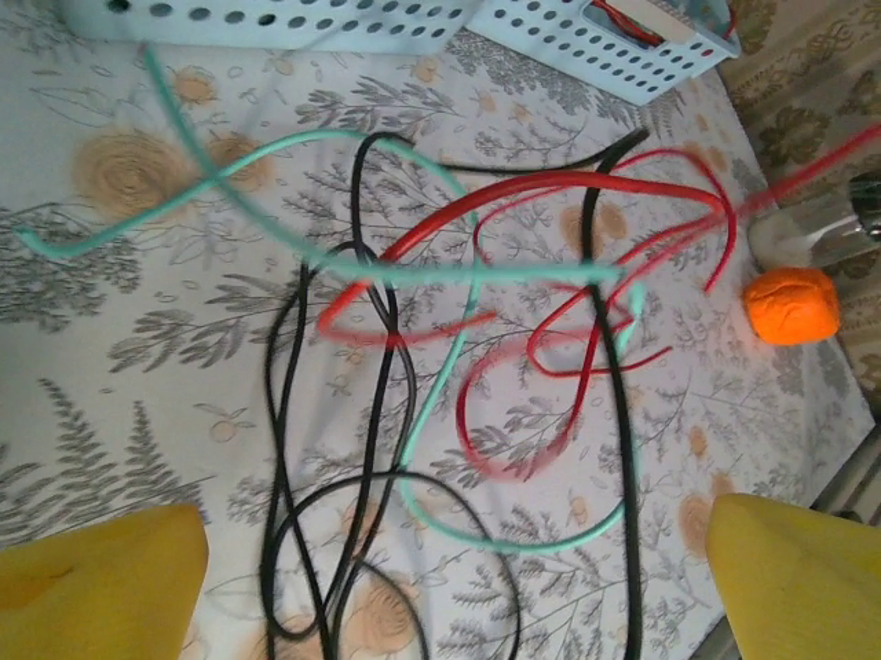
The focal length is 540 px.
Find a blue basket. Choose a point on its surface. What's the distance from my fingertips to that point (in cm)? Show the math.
Where the fingertips would meet: pixel (455, 526), depth ≈ 9.4 cm
Blue basket: pixel (570, 35), depth ≈ 35.9 cm
Ahead = object depth - fingertip depth = 35.9 - 9.4 = 26.5 cm
Right of the fingertips ≈ 8.3 cm
Down from the fingertips ≈ -23.5 cm
Total distance = √(ahead² + right² + down²) = √(26.5² + 8.3² + (-23.5)²) = 36.4 cm
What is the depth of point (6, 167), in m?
0.18
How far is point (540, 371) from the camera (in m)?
0.30
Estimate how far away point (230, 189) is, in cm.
22.7
